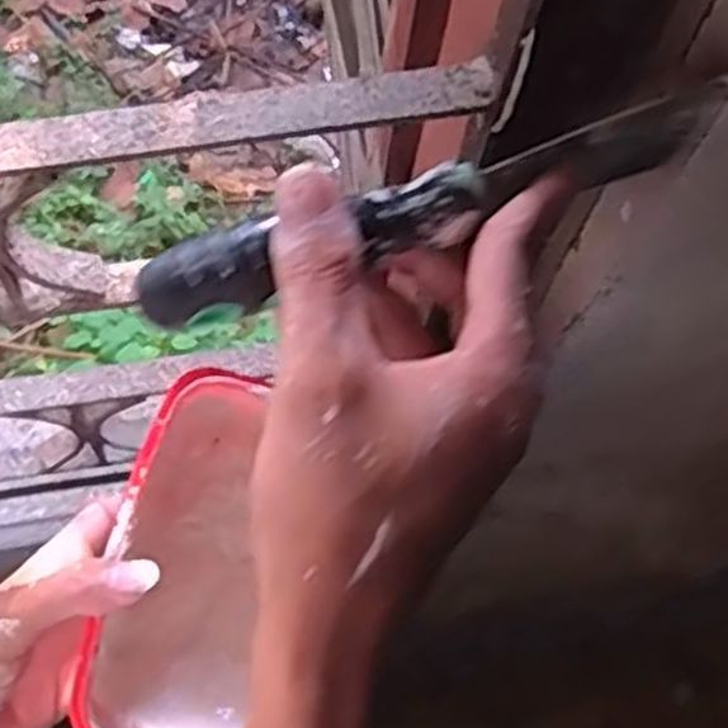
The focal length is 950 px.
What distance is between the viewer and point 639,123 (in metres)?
0.30

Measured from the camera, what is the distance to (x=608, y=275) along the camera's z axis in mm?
427

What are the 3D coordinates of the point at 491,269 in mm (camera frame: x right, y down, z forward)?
(37, -27, 278)

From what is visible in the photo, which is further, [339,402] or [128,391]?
[128,391]

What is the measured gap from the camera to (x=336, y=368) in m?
0.25

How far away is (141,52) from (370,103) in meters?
1.87

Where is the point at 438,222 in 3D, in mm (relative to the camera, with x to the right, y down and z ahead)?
(23, -43, 292)

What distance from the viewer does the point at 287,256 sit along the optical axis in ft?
0.87

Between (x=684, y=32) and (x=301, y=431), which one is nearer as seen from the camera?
(x=301, y=431)

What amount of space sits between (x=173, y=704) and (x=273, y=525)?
209mm

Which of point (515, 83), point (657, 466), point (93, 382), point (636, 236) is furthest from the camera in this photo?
point (657, 466)

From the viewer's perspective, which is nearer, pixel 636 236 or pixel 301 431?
pixel 301 431

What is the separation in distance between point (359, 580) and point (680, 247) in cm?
24.0

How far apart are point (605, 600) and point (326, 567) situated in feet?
4.05

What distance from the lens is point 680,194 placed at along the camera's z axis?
0.37 metres

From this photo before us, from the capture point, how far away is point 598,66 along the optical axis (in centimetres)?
33.2

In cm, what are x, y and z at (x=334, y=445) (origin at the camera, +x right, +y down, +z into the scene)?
(-0.8, 2.1, 24.6)

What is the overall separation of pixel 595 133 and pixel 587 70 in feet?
0.15

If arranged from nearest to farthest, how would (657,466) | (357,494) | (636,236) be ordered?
1. (357,494)
2. (636,236)
3. (657,466)

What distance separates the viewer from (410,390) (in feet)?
0.84

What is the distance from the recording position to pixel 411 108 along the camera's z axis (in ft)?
1.01

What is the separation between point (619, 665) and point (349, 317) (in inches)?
50.71

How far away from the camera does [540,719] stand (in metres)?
1.39
